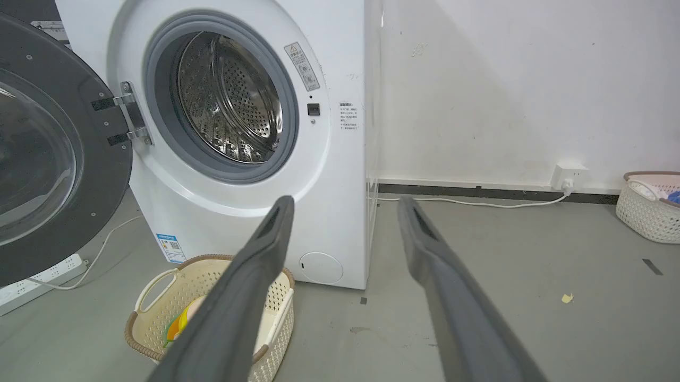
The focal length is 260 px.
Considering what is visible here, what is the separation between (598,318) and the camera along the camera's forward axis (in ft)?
1.884

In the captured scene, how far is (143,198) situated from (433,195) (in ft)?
3.245

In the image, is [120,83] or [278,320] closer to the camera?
[278,320]

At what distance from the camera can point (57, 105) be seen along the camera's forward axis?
43.8 cm

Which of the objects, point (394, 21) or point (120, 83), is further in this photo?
point (394, 21)

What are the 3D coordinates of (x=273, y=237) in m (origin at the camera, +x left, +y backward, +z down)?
(0.022, -0.089, 0.017)

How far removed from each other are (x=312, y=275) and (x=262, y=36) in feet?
1.771

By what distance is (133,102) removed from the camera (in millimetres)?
547

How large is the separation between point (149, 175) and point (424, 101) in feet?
2.826

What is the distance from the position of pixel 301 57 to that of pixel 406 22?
0.553 m

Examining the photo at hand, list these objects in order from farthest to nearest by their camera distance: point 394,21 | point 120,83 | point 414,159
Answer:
point 414,159 > point 394,21 > point 120,83

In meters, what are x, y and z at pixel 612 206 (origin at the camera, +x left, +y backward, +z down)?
(-1.025, -0.930, 0.069)

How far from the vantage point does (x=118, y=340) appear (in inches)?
23.86

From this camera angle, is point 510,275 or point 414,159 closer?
point 510,275

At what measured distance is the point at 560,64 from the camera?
2.533ft

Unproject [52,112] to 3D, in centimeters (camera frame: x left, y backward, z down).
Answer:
(50.3, -43.3, -13.3)

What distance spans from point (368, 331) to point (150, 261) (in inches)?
29.15

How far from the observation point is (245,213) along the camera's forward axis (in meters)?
0.621

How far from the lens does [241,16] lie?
0.423 meters

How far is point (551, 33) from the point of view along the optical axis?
2.428 ft

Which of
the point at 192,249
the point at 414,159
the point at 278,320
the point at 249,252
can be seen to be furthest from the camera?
the point at 414,159

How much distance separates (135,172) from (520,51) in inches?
44.74

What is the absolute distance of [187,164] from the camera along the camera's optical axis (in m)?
0.606
